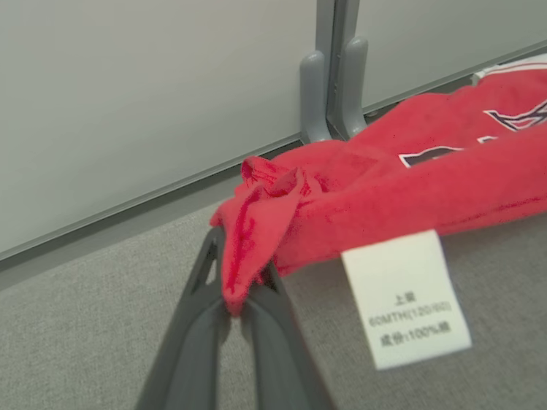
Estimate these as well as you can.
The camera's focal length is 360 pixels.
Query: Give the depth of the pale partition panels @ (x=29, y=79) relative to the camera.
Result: 37.8 cm
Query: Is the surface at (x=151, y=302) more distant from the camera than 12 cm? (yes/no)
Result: yes
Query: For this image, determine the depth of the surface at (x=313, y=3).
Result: 45.4 cm
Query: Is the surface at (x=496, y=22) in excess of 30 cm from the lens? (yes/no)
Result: yes
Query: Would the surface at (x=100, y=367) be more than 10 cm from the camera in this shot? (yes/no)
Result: yes
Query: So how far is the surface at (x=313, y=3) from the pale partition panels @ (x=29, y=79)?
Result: 35.8 cm
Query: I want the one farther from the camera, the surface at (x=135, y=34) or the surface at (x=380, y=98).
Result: the surface at (x=380, y=98)
